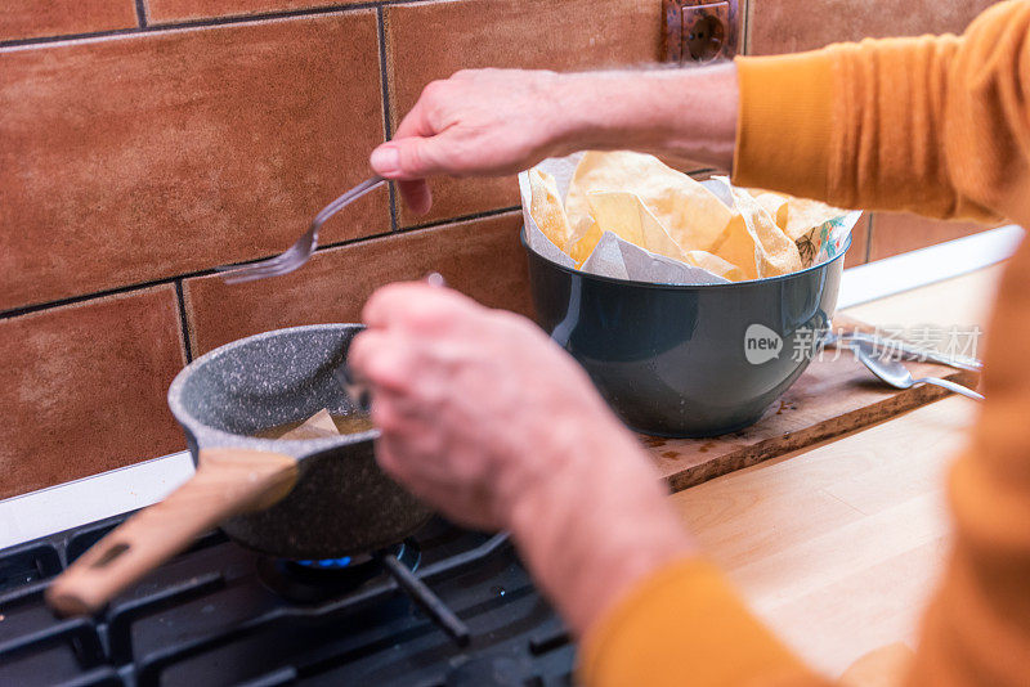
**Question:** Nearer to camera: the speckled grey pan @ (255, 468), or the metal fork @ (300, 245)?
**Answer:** the speckled grey pan

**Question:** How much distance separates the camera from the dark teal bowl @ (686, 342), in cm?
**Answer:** 106.6 centimetres

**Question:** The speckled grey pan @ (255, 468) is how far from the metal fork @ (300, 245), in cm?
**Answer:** 26.6 centimetres

